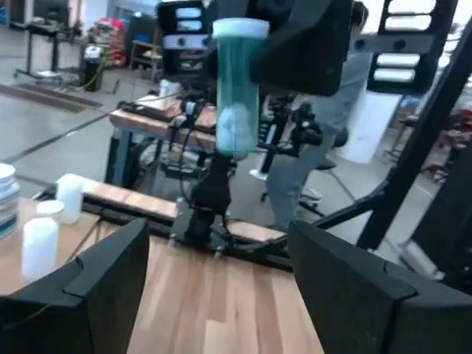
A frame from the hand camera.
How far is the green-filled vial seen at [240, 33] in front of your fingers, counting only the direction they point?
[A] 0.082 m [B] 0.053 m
A
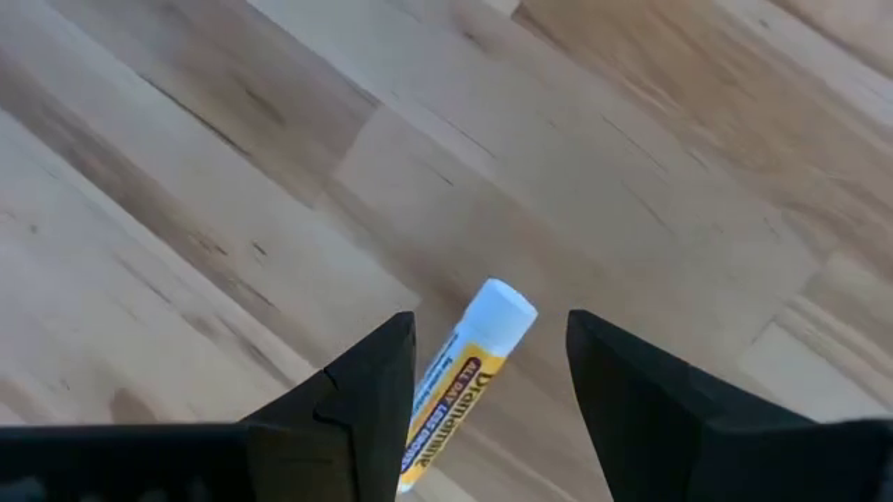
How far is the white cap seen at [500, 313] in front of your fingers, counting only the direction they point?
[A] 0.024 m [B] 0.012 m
A
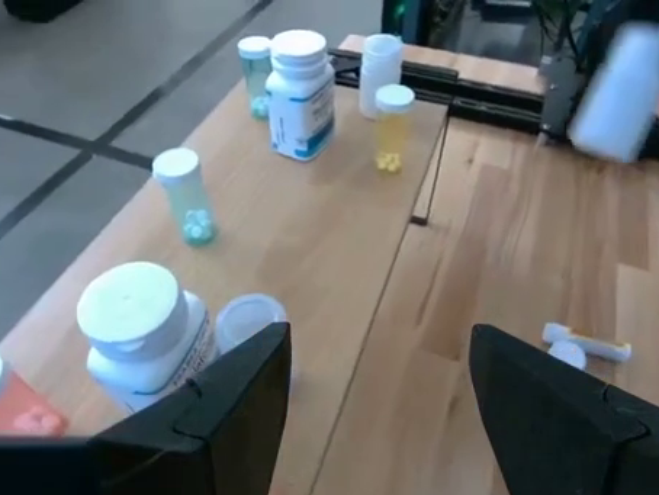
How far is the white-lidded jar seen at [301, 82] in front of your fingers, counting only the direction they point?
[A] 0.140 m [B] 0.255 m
B
